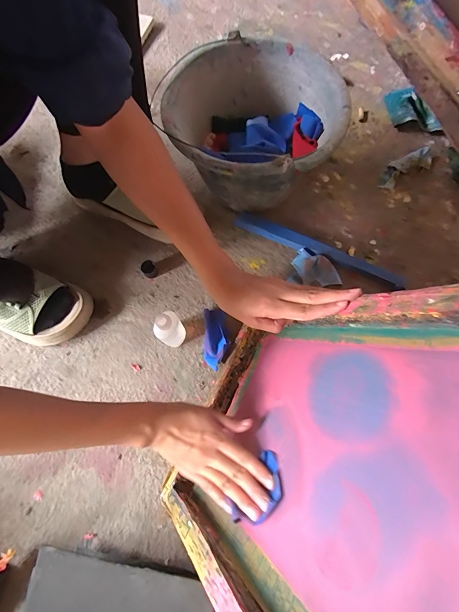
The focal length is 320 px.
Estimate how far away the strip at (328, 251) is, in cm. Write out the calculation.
Edge pixels: (235, 217), (404, 285)
Actual size ≈ 30.3 cm
Size in pixels = √((404 − 235)² + (285 − 217)²) = 182 px
Distance from the camera = focal length × actual size / size in pixels = 320 × 30.3 / 182 = 53.3 cm
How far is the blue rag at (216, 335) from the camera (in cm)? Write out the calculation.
Edge pixels: (217, 308), (215, 371)
Actual size ≈ 9.5 cm
Size in pixels = √((217 − 215)² + (371 − 308)²) = 63 px
Distance from the camera = focal length × actual size / size in pixels = 320 × 9.5 / 63 = 48.3 cm
